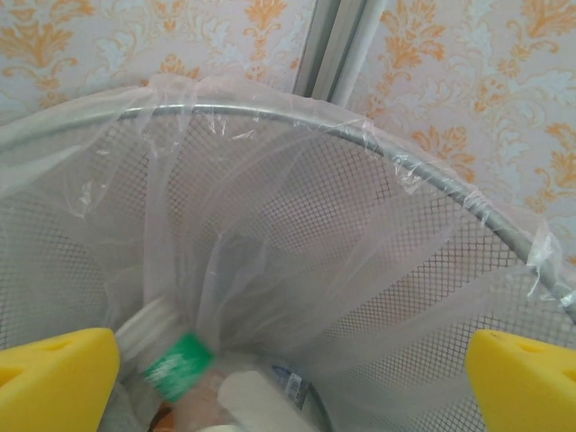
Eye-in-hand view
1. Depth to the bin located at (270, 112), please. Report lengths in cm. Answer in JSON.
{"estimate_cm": 16.5}
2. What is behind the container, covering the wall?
Floral patterned wallpaper
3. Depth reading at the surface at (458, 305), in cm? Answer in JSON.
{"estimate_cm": 17.0}
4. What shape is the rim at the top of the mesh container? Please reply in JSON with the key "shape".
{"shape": "round"}
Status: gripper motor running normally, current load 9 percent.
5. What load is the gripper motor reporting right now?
The gripper motor is reporting a load of 9 percent.
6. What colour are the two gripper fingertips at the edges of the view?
Bright yellow
